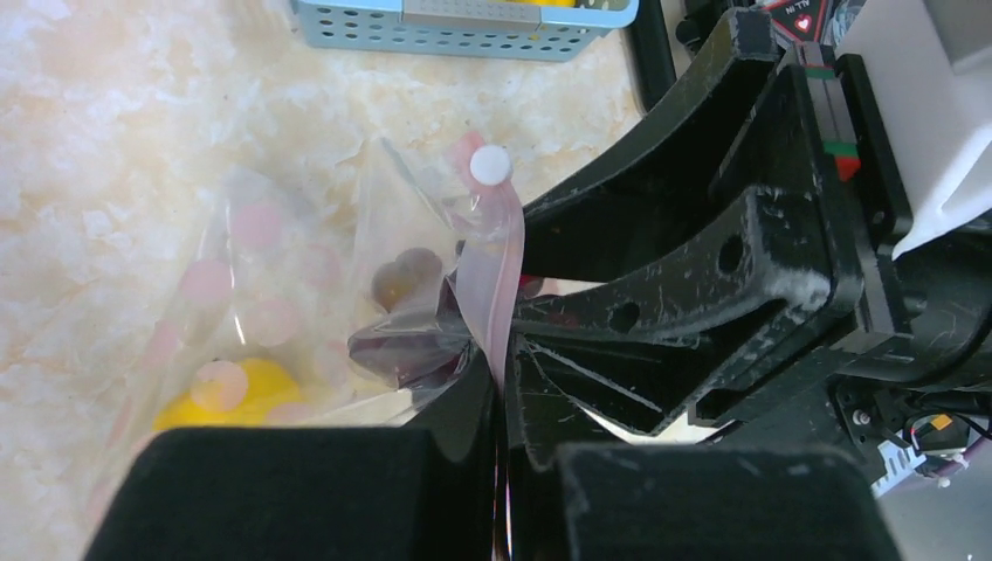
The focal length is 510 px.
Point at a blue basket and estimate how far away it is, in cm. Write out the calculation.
Pixel: (463, 28)
Edges: (303, 30), (610, 30)
Size in the image = 610 − 303 = 307 px
Physical size ≈ 19.5 cm
Depth = focal length × physical size ÷ size in the image = 510 × 19.5 ÷ 307 = 32.4 cm
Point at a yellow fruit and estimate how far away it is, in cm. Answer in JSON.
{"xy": [270, 390], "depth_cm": 31.1}
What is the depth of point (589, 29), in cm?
32.9
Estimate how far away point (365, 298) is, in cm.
34.5
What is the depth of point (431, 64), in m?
0.359
